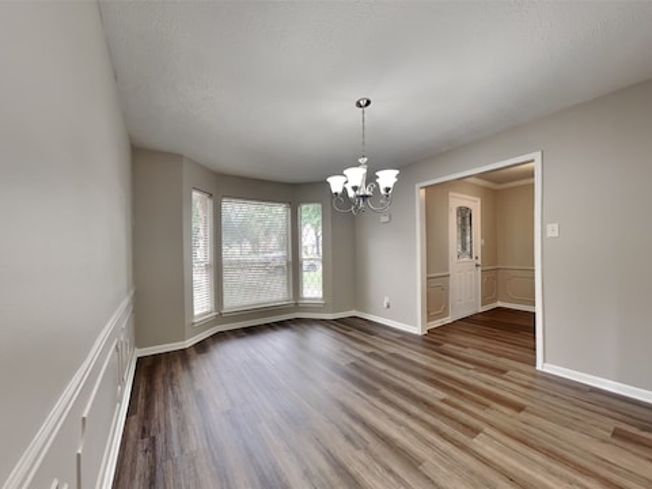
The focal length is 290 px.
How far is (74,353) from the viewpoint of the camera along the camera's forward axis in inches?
37.2

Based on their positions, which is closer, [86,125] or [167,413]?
[86,125]

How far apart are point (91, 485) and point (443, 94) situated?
122 inches

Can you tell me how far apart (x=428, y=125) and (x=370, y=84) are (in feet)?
3.22

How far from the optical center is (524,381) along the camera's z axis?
8.71 feet

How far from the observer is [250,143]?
3.06 meters

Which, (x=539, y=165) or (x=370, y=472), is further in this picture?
(x=539, y=165)

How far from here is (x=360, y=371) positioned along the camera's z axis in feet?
9.33

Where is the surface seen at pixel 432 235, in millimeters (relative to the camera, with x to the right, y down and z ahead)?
(1569, -133, 4454)

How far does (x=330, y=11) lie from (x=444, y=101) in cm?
131

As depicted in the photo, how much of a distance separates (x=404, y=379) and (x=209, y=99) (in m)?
2.88

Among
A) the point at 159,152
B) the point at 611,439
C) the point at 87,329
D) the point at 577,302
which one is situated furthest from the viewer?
the point at 159,152

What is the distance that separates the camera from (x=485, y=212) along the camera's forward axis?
5610 millimetres

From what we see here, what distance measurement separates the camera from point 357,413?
2.14m

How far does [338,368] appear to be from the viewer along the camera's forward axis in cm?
290

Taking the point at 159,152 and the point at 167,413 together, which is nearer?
the point at 167,413

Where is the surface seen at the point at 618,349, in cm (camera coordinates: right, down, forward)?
(231, 84, 245)

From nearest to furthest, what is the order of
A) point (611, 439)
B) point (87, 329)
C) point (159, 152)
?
point (87, 329)
point (611, 439)
point (159, 152)

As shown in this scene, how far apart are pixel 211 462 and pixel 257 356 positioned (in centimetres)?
156

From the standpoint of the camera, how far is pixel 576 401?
2329 millimetres

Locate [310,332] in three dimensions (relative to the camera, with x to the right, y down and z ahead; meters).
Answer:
(-0.25, 1.25, 4.13)

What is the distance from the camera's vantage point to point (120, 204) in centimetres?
217

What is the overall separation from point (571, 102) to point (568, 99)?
0.08 metres
